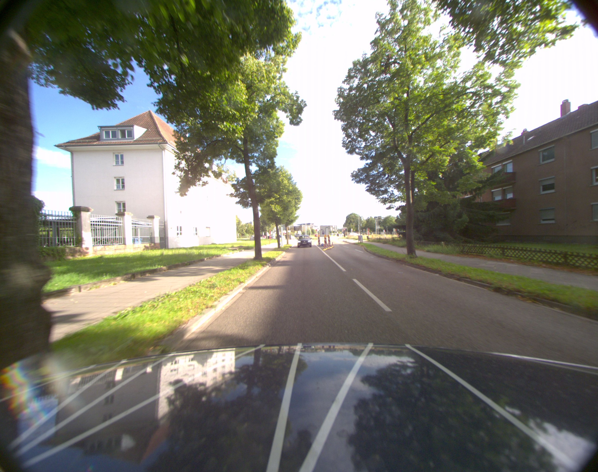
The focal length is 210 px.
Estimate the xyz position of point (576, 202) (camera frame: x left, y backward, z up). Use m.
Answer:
(-22.47, -17.09, 2.94)

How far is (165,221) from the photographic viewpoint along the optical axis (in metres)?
23.2

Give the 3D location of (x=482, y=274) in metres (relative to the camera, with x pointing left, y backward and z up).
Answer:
(-6.58, -7.58, -1.31)

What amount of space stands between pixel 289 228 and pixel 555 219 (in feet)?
97.1

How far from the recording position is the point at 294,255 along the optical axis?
1724 cm

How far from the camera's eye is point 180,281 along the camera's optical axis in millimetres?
7736

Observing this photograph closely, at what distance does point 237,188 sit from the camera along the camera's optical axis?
12.7 m

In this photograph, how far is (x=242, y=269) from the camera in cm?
980

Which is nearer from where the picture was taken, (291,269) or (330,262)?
(291,269)

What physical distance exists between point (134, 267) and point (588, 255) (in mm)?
24878

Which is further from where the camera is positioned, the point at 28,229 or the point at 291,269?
the point at 28,229

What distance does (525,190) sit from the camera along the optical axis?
20943 millimetres

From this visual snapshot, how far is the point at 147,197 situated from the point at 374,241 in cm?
3202

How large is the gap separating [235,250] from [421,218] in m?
18.4

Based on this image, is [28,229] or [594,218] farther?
[594,218]

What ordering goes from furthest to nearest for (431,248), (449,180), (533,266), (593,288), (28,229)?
(449,180)
(431,248)
(28,229)
(533,266)
(593,288)

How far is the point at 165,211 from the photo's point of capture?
75.9ft

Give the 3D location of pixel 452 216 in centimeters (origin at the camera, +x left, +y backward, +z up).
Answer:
(-1419, -1951, 205)

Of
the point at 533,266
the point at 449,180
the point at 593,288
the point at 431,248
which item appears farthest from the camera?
the point at 449,180

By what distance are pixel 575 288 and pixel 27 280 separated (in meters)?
17.5

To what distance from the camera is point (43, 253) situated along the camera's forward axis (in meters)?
12.0

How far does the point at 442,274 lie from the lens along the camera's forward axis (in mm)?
8066

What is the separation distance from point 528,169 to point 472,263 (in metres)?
18.9
